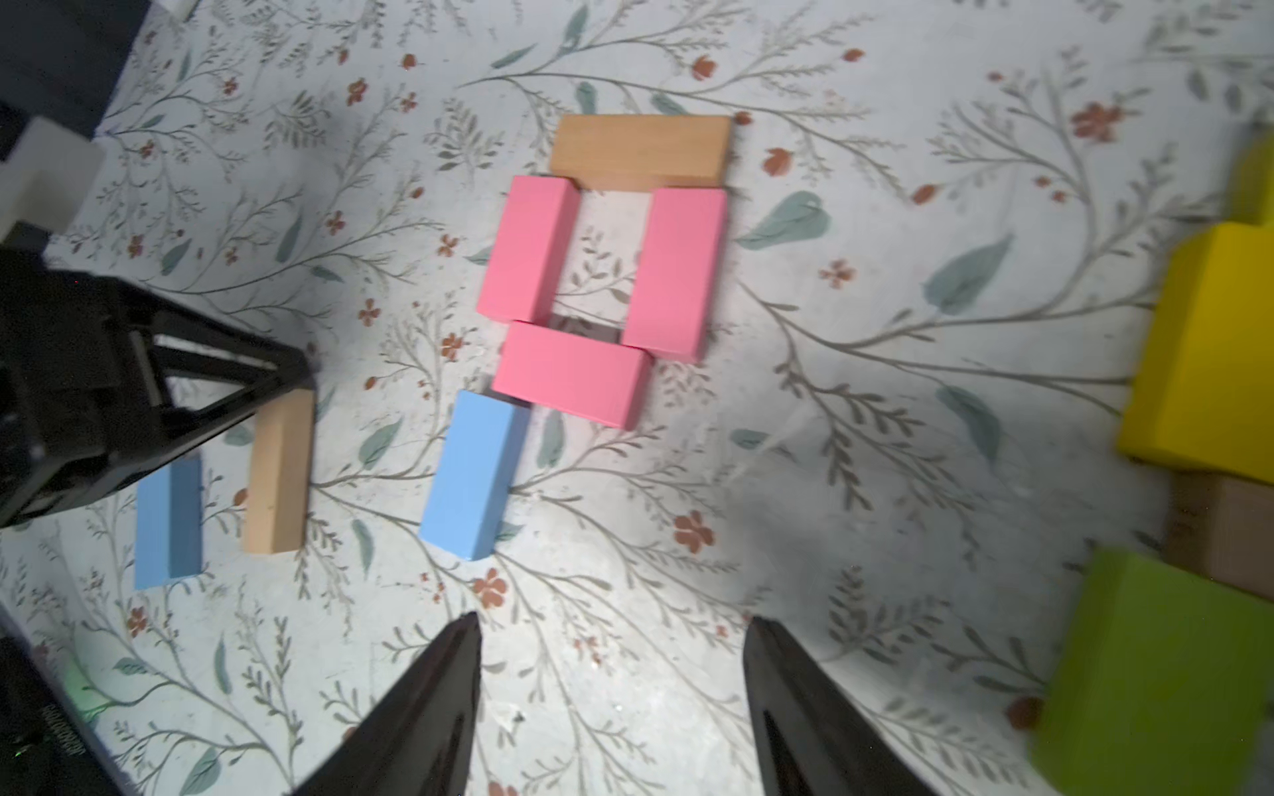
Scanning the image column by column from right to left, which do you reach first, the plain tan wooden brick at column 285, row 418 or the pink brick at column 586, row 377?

The pink brick

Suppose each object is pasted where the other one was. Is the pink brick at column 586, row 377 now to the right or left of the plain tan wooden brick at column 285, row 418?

Left

